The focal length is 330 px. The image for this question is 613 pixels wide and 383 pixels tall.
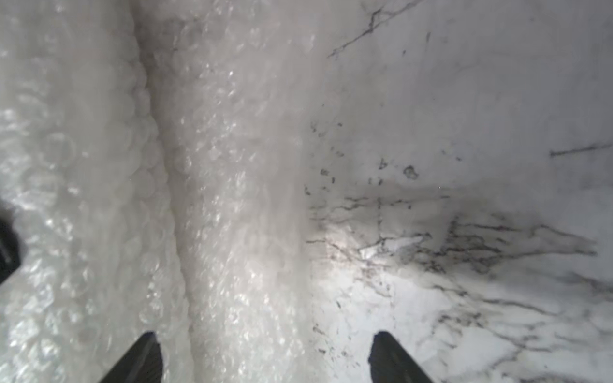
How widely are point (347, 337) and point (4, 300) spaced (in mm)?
120

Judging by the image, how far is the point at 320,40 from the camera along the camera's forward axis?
111 mm

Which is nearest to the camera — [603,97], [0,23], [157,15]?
[0,23]

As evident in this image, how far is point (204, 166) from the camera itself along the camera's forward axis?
13.6cm

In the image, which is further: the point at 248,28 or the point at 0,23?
the point at 248,28

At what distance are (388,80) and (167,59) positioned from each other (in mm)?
87

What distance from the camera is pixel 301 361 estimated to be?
0.152 metres

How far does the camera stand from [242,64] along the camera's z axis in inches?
4.70

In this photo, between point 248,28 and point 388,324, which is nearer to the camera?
point 248,28

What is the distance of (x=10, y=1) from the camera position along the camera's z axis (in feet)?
0.239

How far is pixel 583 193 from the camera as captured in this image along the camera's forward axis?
10.9cm

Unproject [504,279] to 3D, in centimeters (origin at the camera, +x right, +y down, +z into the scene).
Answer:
(6.6, 2.7, 12.1)

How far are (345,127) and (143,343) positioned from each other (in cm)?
8.9

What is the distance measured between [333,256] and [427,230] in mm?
36

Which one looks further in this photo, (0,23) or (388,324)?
(388,324)

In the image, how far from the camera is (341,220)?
128mm

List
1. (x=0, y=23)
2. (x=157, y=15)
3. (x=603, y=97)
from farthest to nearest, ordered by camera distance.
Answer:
(x=157, y=15) → (x=603, y=97) → (x=0, y=23)

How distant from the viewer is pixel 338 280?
0.445 ft

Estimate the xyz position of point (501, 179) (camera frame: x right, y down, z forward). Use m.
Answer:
(0.061, -0.004, 0.112)

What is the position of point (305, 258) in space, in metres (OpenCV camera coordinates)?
(-0.001, 0.025, 0.137)

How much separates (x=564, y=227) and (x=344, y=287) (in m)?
0.073

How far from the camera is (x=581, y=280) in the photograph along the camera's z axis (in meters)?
0.116

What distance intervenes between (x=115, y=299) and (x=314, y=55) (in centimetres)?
10.8
